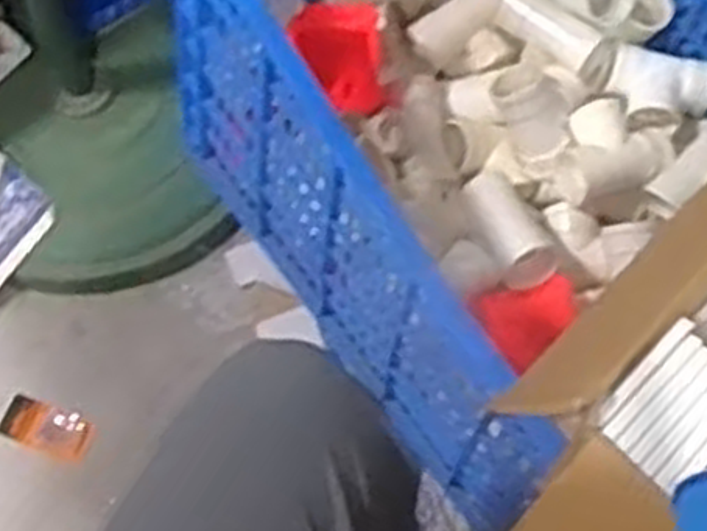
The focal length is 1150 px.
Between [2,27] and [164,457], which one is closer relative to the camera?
[164,457]

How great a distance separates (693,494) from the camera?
364mm

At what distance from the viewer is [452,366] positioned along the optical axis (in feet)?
3.257

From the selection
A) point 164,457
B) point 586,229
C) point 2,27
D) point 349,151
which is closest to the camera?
point 164,457

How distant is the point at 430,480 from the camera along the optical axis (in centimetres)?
115.7

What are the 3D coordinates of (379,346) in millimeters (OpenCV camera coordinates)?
(25, 78, 1093)

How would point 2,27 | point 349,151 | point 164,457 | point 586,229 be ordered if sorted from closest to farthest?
point 164,457
point 349,151
point 586,229
point 2,27

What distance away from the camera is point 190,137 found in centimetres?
126.5

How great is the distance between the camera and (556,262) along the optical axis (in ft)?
3.493

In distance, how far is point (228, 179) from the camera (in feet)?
4.144

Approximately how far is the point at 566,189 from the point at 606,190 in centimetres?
3.9

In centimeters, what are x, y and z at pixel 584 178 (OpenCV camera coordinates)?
(22.6, -8.4, 112.6)

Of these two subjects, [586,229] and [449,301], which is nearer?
[449,301]

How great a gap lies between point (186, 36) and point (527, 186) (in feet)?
1.190

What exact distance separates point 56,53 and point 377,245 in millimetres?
515

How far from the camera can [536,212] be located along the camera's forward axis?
1134mm

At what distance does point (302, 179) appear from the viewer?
1055mm

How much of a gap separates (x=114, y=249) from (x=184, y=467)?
64.1cm

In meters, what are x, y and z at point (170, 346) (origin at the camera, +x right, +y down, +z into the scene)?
(-0.201, 0.090, 1.269)

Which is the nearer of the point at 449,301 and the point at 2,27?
the point at 449,301

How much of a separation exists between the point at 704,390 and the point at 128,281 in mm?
783

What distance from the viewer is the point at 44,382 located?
124.5 centimetres

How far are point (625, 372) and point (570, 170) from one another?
20.73 inches
